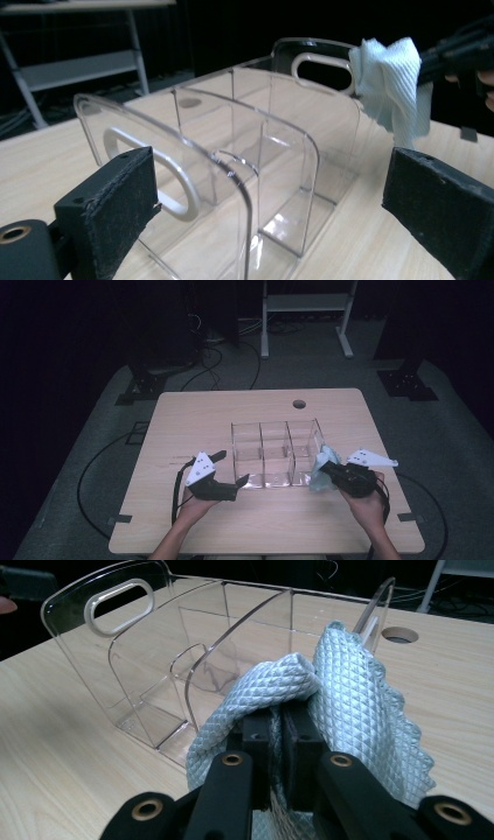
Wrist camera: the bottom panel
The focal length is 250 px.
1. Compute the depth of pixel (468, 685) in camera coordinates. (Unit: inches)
11.3 inches.
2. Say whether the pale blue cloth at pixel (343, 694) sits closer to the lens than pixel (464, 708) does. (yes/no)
Yes.
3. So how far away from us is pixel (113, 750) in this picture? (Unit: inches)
10.7 inches.
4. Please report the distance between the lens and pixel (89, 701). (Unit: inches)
13.3 inches.
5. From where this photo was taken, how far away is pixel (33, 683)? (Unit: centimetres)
38.8 centimetres.
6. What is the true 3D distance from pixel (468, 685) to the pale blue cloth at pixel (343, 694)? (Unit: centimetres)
29.6 centimetres.
